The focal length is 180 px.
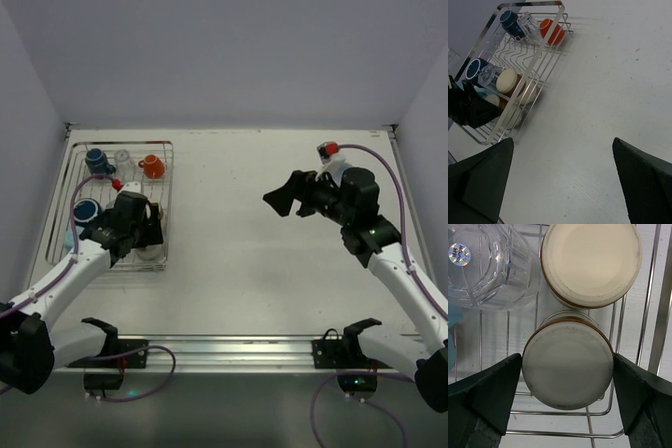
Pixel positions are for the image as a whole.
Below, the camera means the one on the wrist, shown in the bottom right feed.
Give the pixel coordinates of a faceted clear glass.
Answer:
(473, 266)

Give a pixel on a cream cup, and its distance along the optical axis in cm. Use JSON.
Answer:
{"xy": [591, 263], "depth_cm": 11.7}

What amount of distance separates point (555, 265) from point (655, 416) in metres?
0.100

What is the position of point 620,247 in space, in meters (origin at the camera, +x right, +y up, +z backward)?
(0.039, 0.057, -0.115)

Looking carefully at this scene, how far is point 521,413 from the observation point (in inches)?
10.00

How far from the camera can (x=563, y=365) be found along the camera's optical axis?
0.126 m

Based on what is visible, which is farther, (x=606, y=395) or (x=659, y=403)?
(x=606, y=395)

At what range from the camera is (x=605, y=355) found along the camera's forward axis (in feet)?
0.406

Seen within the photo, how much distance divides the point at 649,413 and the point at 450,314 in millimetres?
177

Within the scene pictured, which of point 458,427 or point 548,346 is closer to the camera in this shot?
point 458,427

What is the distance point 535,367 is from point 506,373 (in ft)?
0.062

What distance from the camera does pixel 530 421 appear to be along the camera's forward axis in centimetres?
25.8

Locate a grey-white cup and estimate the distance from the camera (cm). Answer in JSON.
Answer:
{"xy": [568, 366], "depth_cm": 12.6}

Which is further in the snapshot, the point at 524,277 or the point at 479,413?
the point at 524,277

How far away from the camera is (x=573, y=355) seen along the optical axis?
12.4cm

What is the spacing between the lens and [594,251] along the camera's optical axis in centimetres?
11.6

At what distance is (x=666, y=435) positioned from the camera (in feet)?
0.167

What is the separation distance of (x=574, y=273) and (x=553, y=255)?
18 mm

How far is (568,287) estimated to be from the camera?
12.0cm

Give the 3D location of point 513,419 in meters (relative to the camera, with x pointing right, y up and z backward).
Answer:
(-0.065, -0.117, -0.258)
